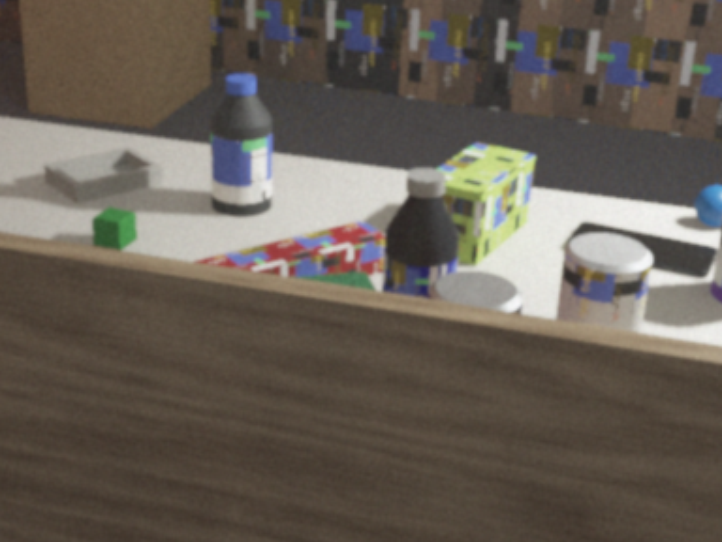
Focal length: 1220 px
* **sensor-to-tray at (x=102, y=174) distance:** 1352 mm.
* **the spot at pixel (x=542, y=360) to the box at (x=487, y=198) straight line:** 513 mm.
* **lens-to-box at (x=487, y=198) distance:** 1162 mm.
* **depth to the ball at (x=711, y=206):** 1267 mm.
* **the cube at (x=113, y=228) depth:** 1171 mm.
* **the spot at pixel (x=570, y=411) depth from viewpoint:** 671 mm.
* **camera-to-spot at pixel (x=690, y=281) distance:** 1170 mm.
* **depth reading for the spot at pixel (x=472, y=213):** 1161 mm.
